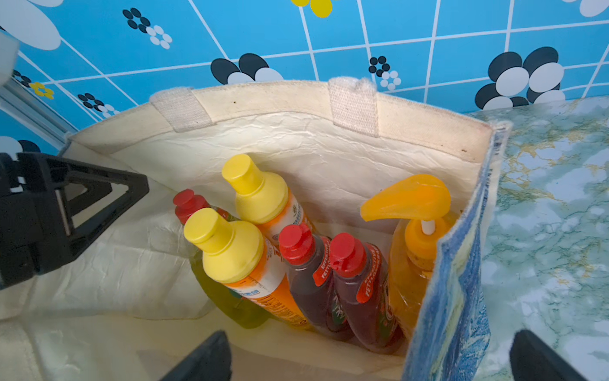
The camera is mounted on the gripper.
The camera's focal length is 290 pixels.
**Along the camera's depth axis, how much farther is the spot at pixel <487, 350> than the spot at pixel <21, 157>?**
I'd say 3.9 inches.

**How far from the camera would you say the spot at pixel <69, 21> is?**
Maybe 22.2 inches.

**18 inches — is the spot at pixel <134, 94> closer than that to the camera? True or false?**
False

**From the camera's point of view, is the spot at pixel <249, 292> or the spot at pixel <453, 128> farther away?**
The spot at pixel <249, 292> sits farther back.

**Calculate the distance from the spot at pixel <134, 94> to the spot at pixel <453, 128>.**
Just about 26.7 inches.

